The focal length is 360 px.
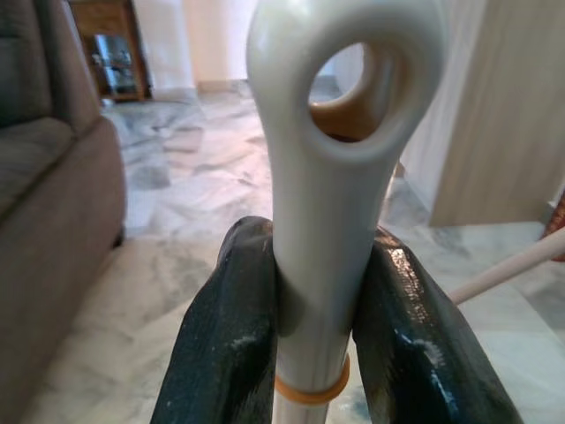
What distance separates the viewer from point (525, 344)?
0.907 meters

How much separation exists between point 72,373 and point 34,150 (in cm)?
53.3

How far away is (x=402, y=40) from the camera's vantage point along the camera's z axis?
65 millimetres

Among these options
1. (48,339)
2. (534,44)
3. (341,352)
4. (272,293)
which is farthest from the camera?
(534,44)

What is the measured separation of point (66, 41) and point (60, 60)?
0.059 m

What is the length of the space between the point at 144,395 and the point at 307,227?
924 millimetres

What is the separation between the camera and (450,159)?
116.7 cm

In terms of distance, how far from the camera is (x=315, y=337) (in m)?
0.084

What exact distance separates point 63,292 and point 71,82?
0.515 m

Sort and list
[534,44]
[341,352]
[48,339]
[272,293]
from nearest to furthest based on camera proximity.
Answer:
[272,293], [341,352], [48,339], [534,44]

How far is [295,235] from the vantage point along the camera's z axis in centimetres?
6.7

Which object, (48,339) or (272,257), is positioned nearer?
(272,257)

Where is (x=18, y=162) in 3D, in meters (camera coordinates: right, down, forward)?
(-0.566, -0.103, 0.747)

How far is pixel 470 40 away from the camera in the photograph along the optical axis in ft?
3.279

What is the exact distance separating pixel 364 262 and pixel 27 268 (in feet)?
2.958

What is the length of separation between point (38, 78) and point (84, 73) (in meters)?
0.147

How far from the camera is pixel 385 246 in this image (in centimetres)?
8.0

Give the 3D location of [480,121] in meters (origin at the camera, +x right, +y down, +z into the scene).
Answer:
(0.589, -0.277, 1.097)

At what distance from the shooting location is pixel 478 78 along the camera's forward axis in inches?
39.96

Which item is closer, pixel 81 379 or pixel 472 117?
pixel 81 379

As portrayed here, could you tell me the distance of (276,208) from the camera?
0.068m

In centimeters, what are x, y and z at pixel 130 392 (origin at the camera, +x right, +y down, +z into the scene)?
(-36.5, 41.7, 82.5)

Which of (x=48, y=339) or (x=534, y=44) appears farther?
(x=534, y=44)
